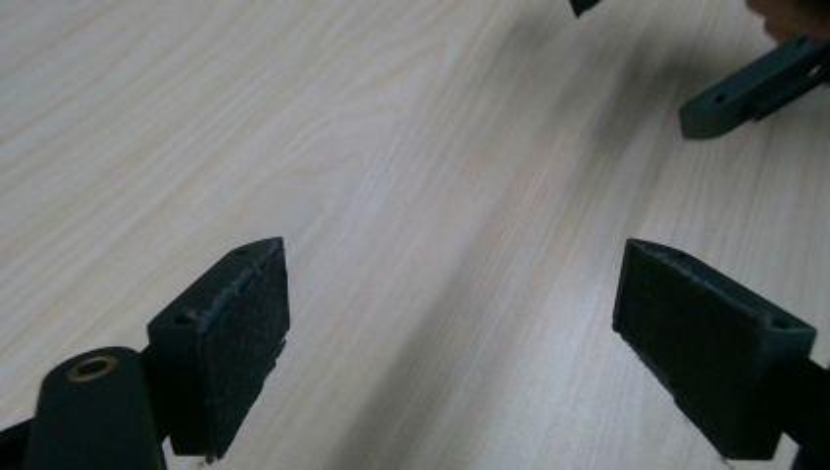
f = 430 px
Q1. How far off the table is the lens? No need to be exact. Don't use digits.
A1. Seventeen centimetres

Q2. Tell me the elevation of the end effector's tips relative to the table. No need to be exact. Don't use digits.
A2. Six centimetres

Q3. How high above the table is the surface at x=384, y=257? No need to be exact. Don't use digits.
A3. Zero centimetres

